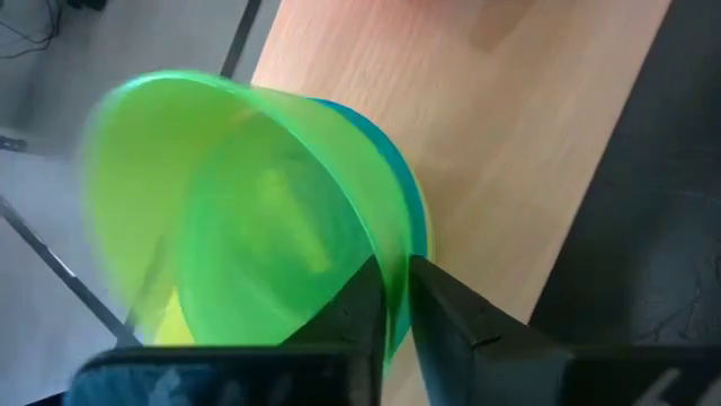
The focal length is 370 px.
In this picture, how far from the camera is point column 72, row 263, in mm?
Depth: 1696 millimeters.
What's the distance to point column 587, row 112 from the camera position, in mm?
155 millimeters, roughly.
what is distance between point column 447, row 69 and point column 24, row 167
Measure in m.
About 2.610 meters, straight-line.
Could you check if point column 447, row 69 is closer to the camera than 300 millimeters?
Yes
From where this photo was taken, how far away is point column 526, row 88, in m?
About 0.165 meters.
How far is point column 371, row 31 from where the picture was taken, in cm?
The camera is 20.2 centimeters from point column 371, row 31.
